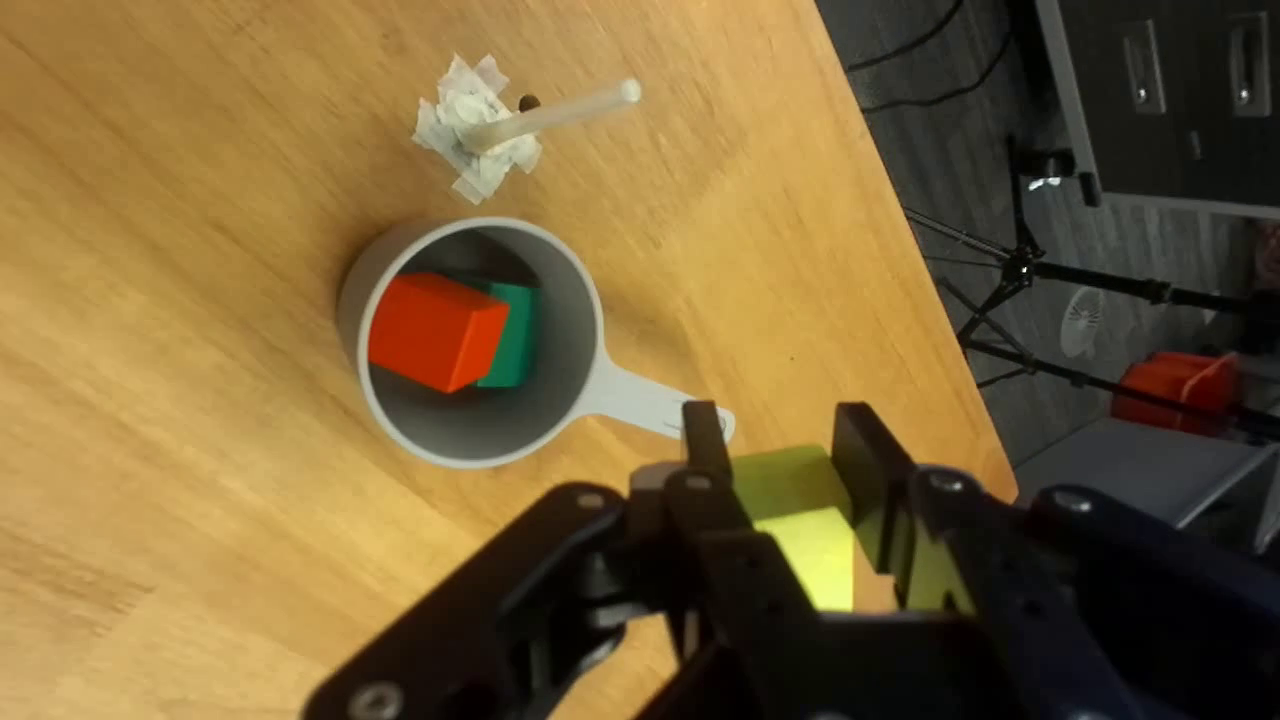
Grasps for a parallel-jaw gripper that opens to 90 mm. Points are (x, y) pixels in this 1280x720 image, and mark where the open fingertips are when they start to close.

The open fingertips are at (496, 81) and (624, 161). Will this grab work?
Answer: Yes

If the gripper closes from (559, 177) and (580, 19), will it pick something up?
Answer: Yes

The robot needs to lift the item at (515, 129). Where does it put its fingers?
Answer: [[528, 100], [603, 141]]

